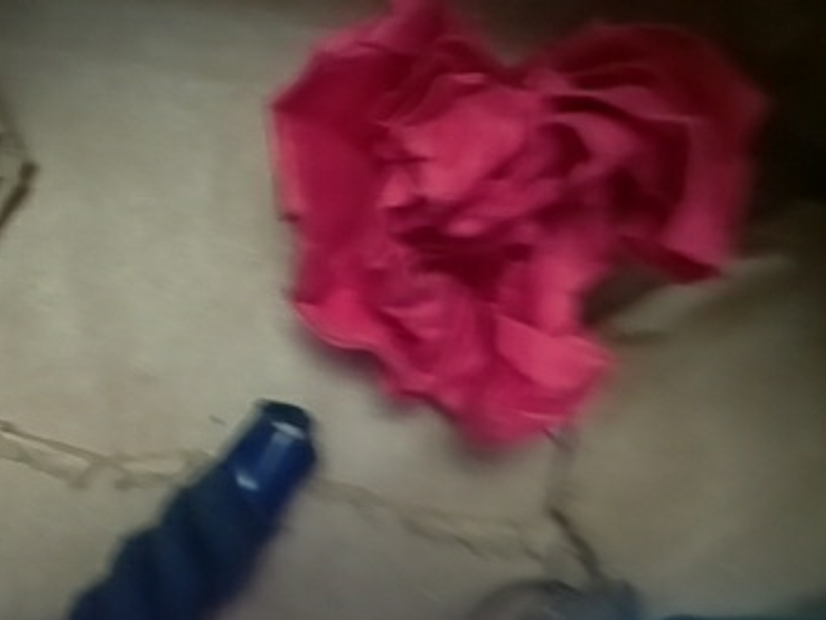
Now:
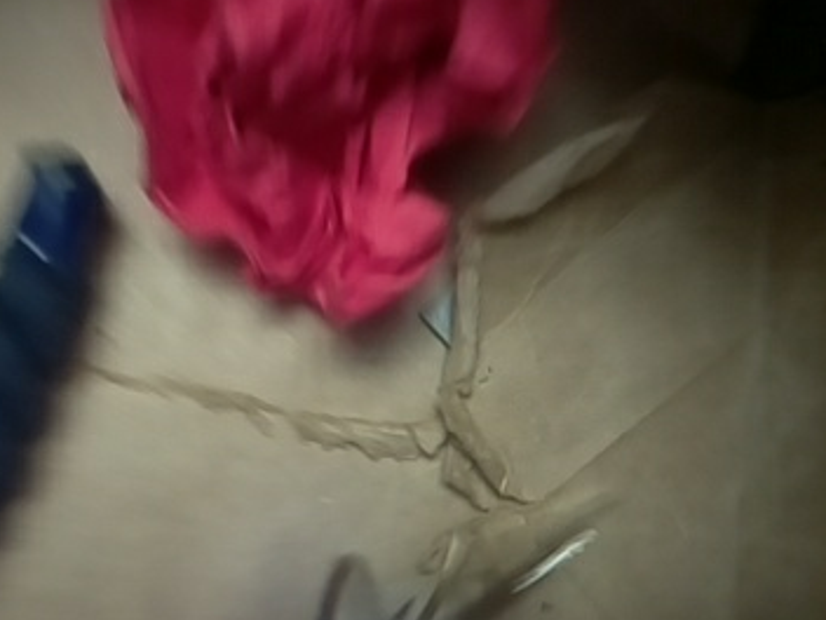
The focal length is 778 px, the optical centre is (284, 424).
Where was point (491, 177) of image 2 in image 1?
[621, 286]
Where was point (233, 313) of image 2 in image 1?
[349, 406]
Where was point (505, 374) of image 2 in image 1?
[614, 477]
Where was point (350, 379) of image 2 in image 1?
[462, 475]
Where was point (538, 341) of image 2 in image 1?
[648, 446]
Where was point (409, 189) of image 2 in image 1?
[571, 326]
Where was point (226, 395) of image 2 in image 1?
[336, 488]
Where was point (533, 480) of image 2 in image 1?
[633, 581]
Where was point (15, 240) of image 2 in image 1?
moved
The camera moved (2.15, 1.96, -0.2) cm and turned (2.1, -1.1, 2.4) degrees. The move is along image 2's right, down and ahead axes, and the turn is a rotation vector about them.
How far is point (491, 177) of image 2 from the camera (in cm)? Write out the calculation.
In image 1: (621, 286)
Lens distortion: small
Corrected for the turn = (621, 286) rotated by (-2.1, 1.1, -2.4) degrees = (631, 300)
Shift in x = 631 - 491 = 140 px
Pixels from centre = 631 - 284 = 347 px
Depth = (focal length × move right - pixels from centre × move ahead) / shift = (778 × 2.15 - 347 × (-0.2)) / 140 = (1672.7 - (-69.4)) / 140 = 1742.1 / 140 = 12.4 cm
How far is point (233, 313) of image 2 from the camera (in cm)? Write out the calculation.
In image 1: (349, 406)
Lens distortion: small
Corrected for the turn = (349, 406) rotated by (-2.1, 1.1, -2.4) degrees = (364, 431)
Shift in x = 364 - 233 = 131 px
Pixels from centre = 364 - 284 = 80 px
Depth = (focal length × move right - pixels from centre × move ahead) / shift = (778 × 2.15 - 80 × (-0.2)) / 131 = (1672.7 - (-16)) / 131 = 1688.7 / 131 = 12.9 cm
